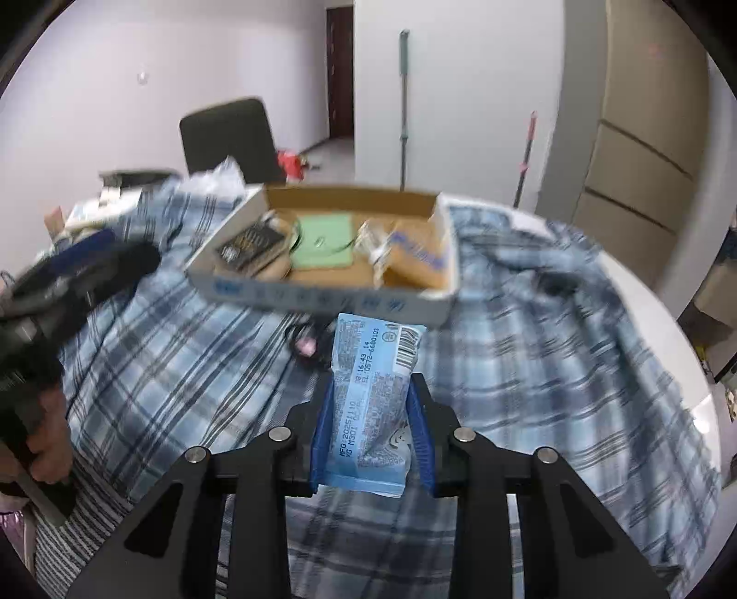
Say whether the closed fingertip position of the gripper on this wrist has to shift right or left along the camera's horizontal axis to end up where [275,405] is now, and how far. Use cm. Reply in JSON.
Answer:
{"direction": "left", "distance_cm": 6.4}

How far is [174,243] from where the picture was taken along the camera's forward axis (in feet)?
0.968

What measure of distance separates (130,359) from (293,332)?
16.8 cm

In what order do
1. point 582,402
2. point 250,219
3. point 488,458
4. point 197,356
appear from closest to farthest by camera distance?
point 488,458 < point 582,402 < point 197,356 < point 250,219

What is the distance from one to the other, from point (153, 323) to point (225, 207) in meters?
0.191

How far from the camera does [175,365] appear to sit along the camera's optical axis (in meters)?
0.196

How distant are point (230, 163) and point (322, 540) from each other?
0.555m

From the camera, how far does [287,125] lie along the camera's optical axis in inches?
99.60

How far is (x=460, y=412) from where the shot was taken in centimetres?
17.4

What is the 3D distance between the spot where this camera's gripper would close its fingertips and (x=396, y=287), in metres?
0.106

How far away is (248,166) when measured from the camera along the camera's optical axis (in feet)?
3.084

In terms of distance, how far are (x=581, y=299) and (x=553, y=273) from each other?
43 millimetres

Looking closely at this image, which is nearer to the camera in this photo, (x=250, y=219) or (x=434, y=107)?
(x=250, y=219)

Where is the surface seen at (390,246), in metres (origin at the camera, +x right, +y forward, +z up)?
(0.020, 0.233, 0.051)

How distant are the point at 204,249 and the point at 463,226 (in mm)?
301

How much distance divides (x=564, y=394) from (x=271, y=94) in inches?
120.83

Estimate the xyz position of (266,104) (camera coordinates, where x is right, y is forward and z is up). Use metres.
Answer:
(-0.965, 2.080, 1.952)

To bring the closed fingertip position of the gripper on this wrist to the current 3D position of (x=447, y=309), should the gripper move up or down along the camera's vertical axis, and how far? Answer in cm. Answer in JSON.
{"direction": "up", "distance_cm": 3.5}

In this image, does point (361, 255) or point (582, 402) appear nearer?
point (582, 402)

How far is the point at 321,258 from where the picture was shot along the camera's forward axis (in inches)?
11.28

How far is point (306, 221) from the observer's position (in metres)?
0.330

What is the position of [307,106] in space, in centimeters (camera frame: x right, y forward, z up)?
(-72.7, 275.1, 244.4)

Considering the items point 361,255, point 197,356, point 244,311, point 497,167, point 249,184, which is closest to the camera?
point 197,356

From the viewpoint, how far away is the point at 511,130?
965 mm

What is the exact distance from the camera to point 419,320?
0.223m

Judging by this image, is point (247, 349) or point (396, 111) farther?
point (396, 111)

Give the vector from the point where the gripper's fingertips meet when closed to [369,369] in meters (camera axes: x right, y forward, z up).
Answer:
(0.000, -0.023, 0.013)
